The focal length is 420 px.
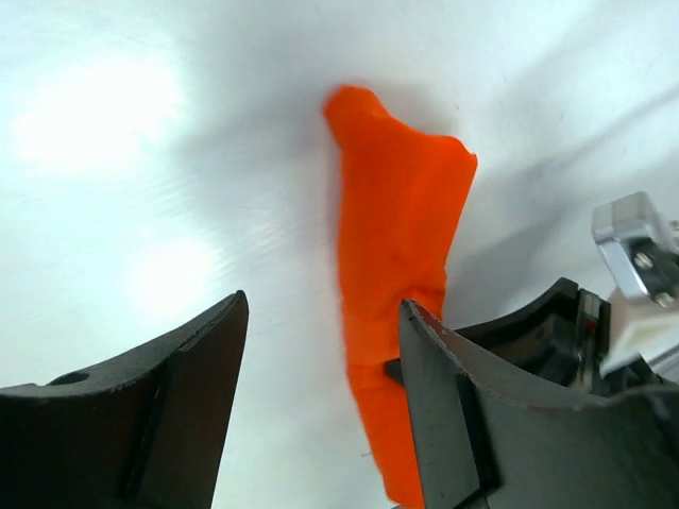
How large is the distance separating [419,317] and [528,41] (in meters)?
0.225

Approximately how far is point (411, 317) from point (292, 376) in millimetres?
200

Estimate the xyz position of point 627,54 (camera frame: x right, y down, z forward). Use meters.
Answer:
(0.195, -0.136, 0.280)

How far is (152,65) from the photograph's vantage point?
20.9 centimetres

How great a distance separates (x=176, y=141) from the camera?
0.226m

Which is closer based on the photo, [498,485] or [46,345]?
[498,485]

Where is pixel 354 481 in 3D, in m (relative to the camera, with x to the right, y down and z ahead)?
(0.013, 0.201, 0.364)

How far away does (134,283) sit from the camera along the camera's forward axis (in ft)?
0.813

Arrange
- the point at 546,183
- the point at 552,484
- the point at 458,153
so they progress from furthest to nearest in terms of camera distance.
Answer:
1. the point at 546,183
2. the point at 458,153
3. the point at 552,484

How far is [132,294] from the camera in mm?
250

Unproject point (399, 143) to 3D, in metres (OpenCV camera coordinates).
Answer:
(0.030, -0.057, 0.213)

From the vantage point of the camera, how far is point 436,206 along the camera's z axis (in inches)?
8.97

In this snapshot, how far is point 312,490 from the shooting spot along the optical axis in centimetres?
35.5

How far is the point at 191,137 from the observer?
227mm

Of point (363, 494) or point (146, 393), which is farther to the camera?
point (363, 494)

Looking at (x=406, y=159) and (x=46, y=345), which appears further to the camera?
(x=46, y=345)

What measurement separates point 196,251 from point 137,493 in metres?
0.188

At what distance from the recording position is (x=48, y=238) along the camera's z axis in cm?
22.6

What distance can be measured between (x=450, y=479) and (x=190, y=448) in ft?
0.191

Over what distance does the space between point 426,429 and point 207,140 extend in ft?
0.625

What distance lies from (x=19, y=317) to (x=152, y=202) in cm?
10.3

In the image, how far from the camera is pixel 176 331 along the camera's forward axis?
106mm

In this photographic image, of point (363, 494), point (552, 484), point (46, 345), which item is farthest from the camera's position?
point (363, 494)
